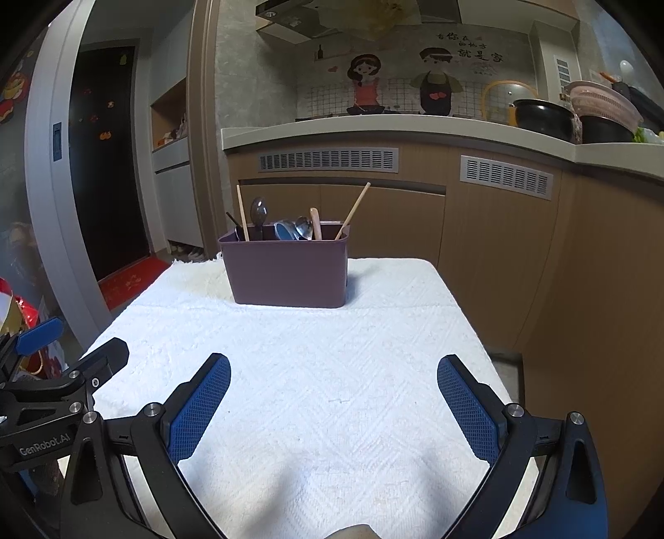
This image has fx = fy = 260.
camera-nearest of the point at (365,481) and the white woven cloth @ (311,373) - The point at (365,481).
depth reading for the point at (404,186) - 741 millimeters.
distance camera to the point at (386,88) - 1053 millimeters.
